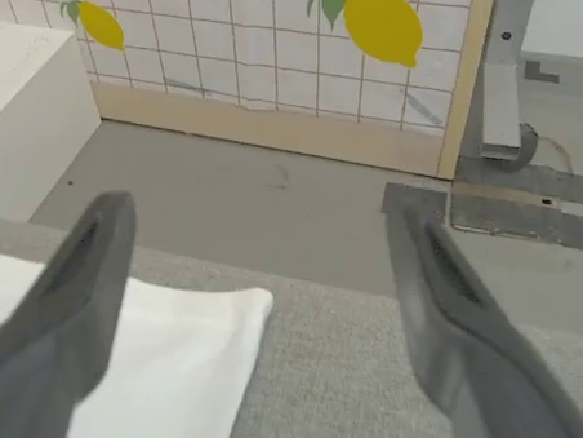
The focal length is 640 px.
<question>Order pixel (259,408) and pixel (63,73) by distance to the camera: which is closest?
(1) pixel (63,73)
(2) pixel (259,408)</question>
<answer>(2) pixel (259,408)</answer>
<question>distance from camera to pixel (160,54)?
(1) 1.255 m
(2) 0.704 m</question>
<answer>(2) 0.704 m</answer>
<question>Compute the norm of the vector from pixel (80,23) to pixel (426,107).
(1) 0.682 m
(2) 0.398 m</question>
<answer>(2) 0.398 m</answer>
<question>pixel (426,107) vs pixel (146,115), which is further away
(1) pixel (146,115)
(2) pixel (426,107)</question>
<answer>(1) pixel (146,115)</answer>
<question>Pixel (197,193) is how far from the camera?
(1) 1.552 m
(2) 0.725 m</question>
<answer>(2) 0.725 m</answer>
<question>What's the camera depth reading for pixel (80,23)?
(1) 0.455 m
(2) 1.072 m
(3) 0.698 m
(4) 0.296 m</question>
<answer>(3) 0.698 m</answer>
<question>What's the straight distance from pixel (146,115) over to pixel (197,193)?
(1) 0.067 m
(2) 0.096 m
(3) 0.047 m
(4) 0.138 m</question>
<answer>(4) 0.138 m</answer>
